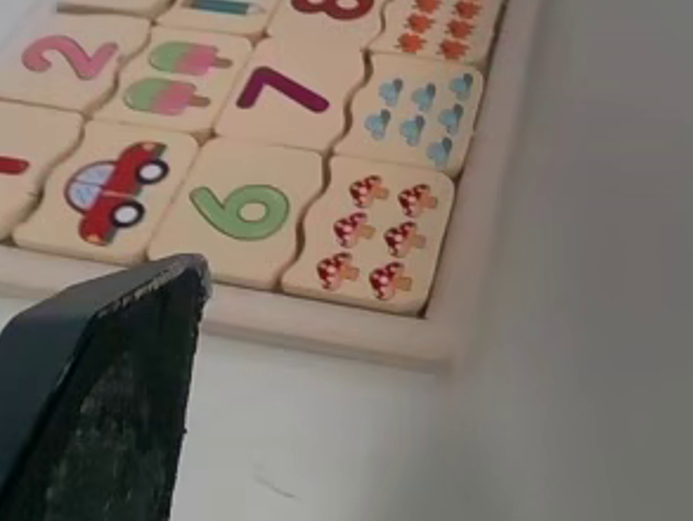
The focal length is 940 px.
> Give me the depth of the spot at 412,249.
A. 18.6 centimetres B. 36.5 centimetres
A
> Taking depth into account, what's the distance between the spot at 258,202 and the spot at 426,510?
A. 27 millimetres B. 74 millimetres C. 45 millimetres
B
